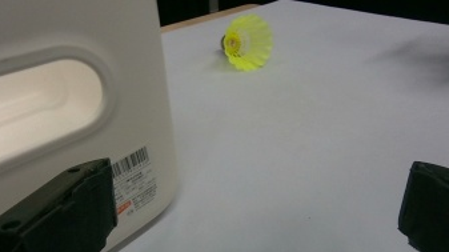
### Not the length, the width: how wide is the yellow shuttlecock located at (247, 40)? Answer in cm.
6.4 centimeters.

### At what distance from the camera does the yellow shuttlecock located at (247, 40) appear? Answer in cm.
36.5 centimeters.

